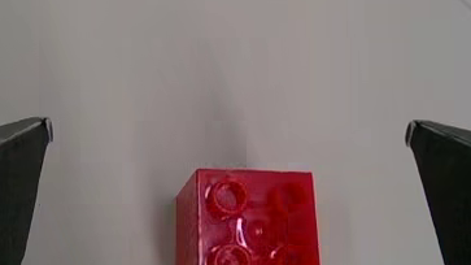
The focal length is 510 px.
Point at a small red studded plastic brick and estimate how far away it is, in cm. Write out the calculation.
Position in the image: (247, 222)
Edges: (177, 233), (317, 233)
Size in pixels = 317 - 177 = 140 px
Actual size ~ 3.6 cm
Distance from the camera = focal length * actual size / size in pixels = 510 * 3.6 / 140 = 13.1 cm
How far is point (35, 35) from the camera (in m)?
0.17
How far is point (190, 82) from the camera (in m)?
0.17
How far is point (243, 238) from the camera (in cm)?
12.0
